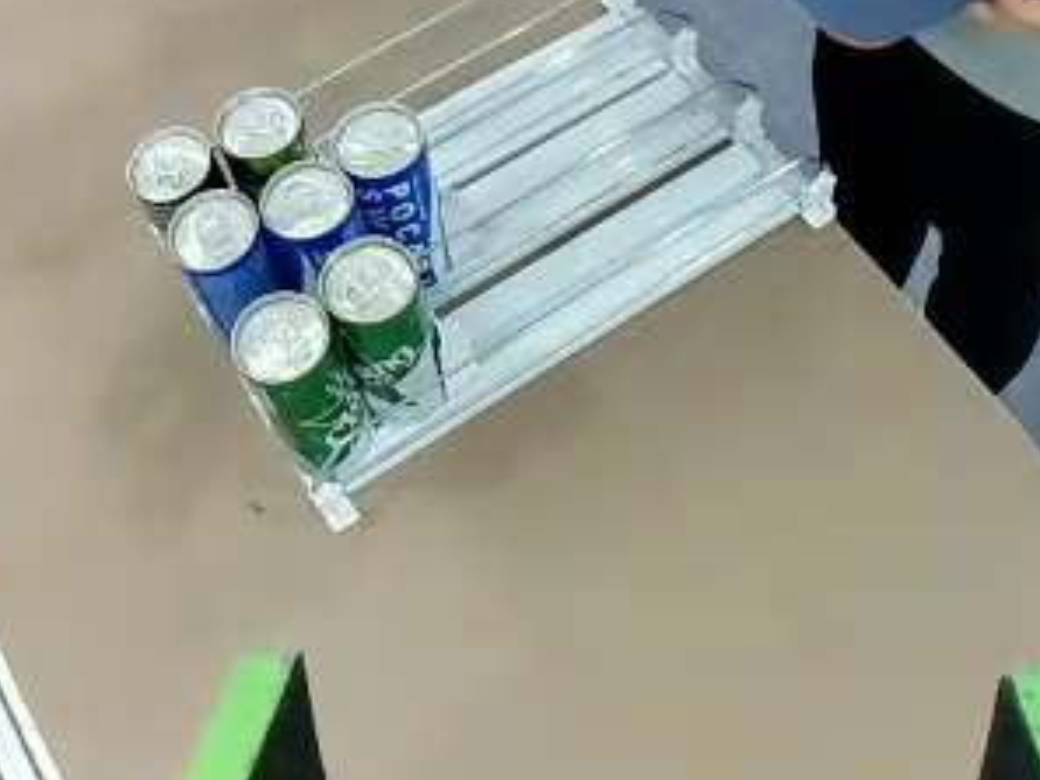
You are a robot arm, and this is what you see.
Prompt: In photo terms, if a rope tied to the green can at (292, 362) is pulled leftwards, does the green can at (292, 362) move away from the centre or toward the centre?
Response: away from the centre

Prompt: If the gripper is at the image centre, which way, left or right, must it move in the image to reach the green can at (292, 362)?
Response: left

